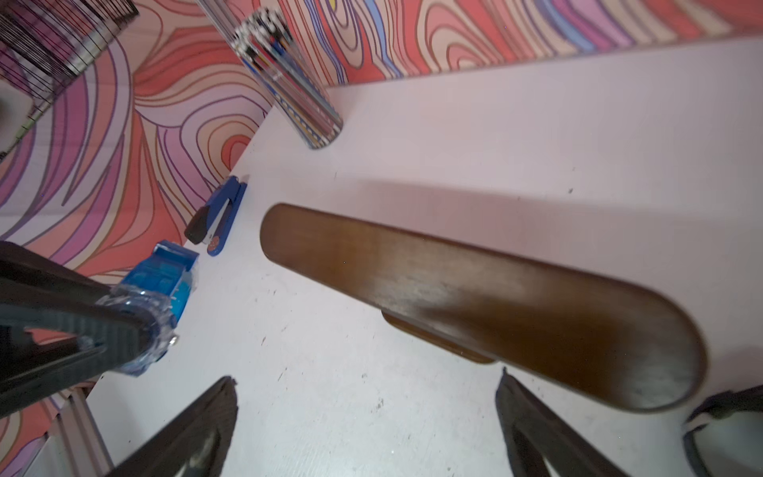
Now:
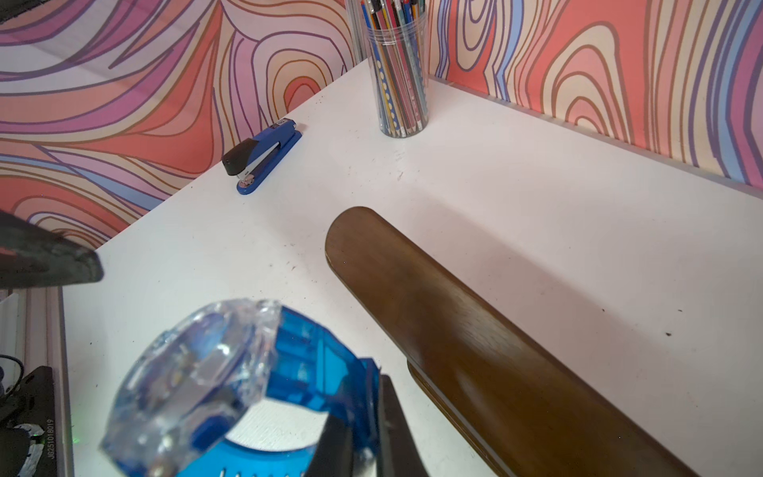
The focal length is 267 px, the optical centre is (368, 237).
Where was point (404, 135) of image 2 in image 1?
[328, 142]
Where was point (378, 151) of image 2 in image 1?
[312, 165]
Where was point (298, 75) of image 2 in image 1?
[227, 137]
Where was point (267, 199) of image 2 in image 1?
[235, 248]
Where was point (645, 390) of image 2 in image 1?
[566, 241]
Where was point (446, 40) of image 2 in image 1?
[333, 51]
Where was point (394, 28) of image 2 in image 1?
[274, 63]
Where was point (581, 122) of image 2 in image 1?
[461, 63]
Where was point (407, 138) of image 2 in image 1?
[332, 143]
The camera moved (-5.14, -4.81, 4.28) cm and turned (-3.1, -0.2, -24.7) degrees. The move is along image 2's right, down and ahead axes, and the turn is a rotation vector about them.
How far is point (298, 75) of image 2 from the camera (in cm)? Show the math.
Same point in image 1: (227, 137)
Lens distortion: small, but non-square pixels can throw off triangulation
Estimated depth ≈ 58.4 cm
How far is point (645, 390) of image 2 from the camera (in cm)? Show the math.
Same point in image 1: (566, 241)
Lens distortion: small, but non-square pixels can throw off triangulation
Estimated depth ≈ 22.3 cm
